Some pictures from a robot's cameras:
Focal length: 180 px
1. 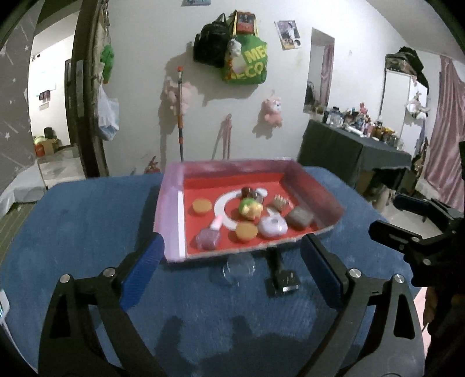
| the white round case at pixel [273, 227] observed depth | 29.6 cm |
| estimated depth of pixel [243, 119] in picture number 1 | 139.6 cm |
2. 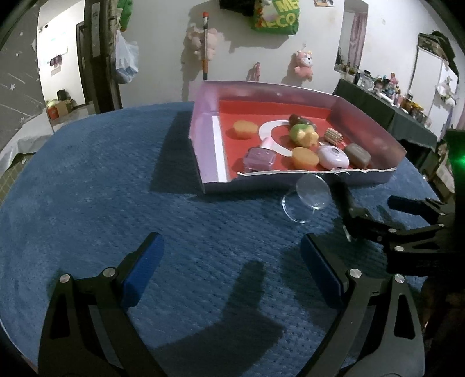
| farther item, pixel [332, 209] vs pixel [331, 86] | Pixel [331, 86] |
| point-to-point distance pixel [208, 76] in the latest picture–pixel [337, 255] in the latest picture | 135.0 cm |
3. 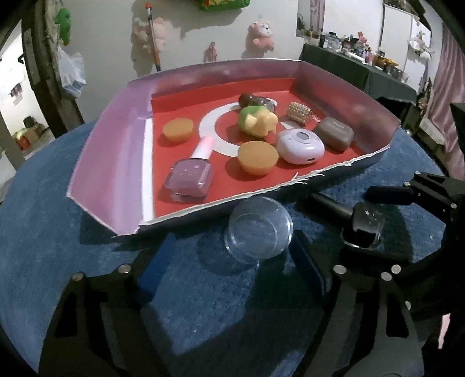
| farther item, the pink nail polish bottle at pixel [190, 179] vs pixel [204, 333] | The pink nail polish bottle at pixel [190, 179] |
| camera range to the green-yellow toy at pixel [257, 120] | 18.5 cm |
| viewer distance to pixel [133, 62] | 85.4 cm |
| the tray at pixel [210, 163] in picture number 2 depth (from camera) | 22.3 cm |
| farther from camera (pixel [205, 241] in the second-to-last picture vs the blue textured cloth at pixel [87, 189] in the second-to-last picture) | The blue textured cloth at pixel [87, 189] in the second-to-last picture |
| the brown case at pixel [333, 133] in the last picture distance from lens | 18.4 cm |
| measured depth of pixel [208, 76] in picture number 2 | 114.1 cm |
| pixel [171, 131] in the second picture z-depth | 28.0 cm |
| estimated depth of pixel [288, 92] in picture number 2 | 31.9 cm |
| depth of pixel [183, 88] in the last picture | 24.6 cm |
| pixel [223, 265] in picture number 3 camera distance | 11.7 cm |
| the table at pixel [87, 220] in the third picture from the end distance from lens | 28.5 cm |
